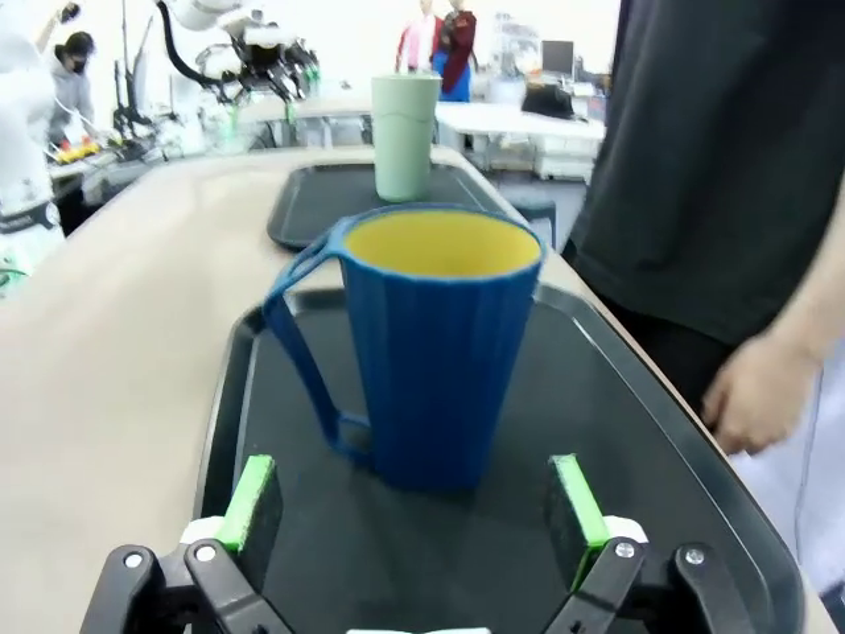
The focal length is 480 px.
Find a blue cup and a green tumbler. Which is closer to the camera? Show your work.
Blue cup: pixel (436, 342), depth ≈ 16.1 cm
Green tumbler: pixel (403, 116), depth ≈ 53.1 cm
Comparison: 16.1 < 53.1
Closer: blue cup
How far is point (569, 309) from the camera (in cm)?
36.8
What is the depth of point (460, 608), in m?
0.17
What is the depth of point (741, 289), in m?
0.33
